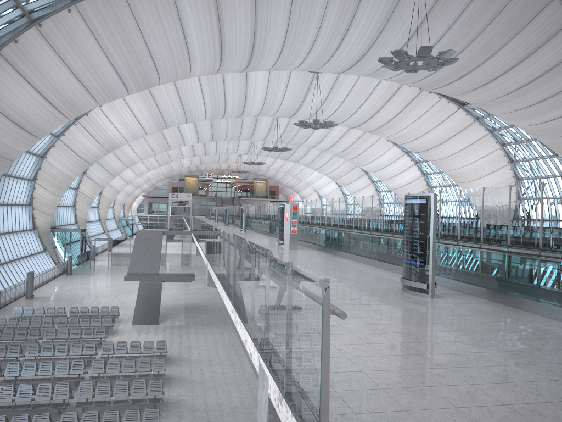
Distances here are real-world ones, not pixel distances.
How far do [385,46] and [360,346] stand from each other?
29125mm

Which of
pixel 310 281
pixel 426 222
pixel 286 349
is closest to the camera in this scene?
pixel 310 281

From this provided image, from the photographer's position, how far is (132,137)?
4799cm

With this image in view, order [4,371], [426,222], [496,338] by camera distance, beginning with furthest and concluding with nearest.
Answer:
1. [4,371]
2. [426,222]
3. [496,338]

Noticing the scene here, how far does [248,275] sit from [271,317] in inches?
62.1

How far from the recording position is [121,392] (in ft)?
50.9

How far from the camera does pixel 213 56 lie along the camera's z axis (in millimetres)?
30274

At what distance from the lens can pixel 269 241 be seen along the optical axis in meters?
24.4

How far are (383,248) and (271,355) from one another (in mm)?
9524

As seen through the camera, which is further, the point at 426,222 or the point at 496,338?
the point at 426,222

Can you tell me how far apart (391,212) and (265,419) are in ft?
41.9

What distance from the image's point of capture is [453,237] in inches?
506

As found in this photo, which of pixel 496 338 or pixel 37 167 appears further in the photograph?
pixel 37 167

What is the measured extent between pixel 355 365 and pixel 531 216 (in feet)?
23.0

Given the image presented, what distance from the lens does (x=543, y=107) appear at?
116 feet

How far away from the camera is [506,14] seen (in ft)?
93.4

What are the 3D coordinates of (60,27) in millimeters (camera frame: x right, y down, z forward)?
(-10933, -9086, 24087)

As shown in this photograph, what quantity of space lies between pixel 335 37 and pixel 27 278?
25.9 metres

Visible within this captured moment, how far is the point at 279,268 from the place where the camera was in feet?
13.7

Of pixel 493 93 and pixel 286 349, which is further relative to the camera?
pixel 493 93

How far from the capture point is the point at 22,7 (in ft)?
70.7

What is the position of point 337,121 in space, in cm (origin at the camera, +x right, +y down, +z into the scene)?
(618, -980, 5351)

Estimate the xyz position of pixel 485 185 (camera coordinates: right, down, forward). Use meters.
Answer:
(22.87, -2.79, 54.45)
